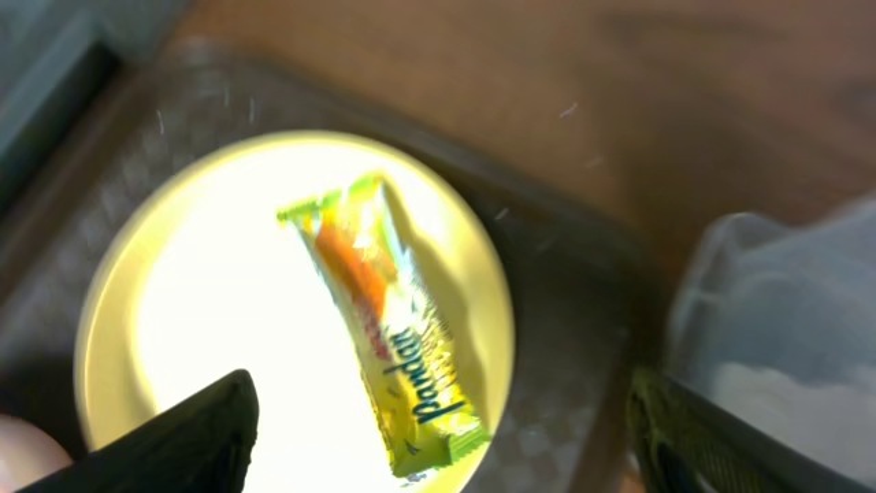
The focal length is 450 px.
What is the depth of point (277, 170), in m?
0.214
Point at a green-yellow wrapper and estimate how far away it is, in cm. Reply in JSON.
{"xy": [433, 430], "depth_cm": 18.1}
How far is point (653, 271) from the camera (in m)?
0.220
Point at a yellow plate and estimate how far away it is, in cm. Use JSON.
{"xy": [186, 234], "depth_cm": 21.2}
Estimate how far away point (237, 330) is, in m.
0.209
